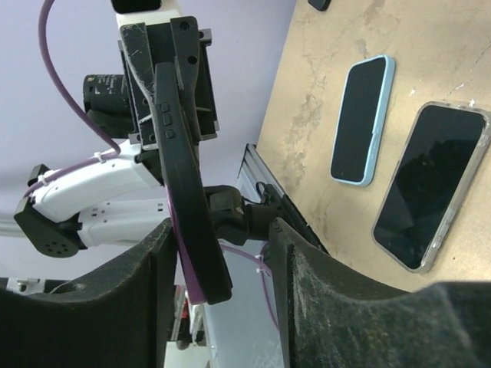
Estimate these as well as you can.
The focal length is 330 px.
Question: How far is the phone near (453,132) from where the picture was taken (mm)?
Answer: approx. 279 millimetres

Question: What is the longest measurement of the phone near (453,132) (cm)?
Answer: approx. 14.8 centimetres

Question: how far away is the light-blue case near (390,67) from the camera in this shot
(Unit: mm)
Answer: approx. 366 millimetres

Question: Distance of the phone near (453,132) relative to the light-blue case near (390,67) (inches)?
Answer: approx. 4.9 inches

